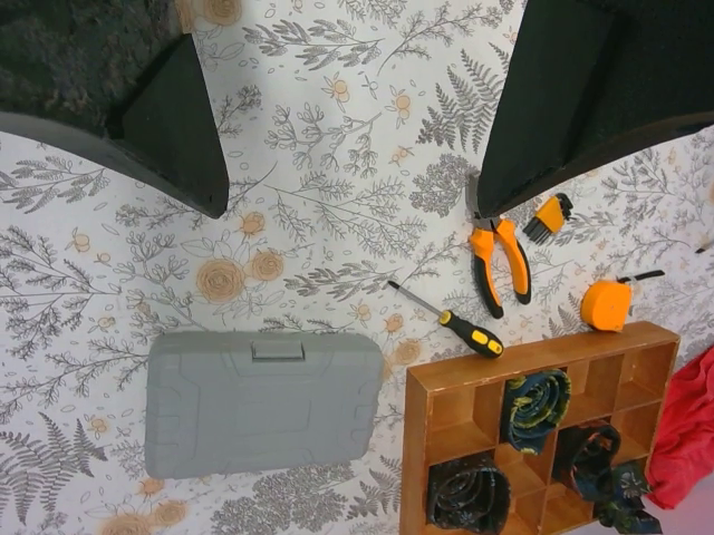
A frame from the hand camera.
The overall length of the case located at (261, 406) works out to 19.5cm.
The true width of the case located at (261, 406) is 12.1cm.
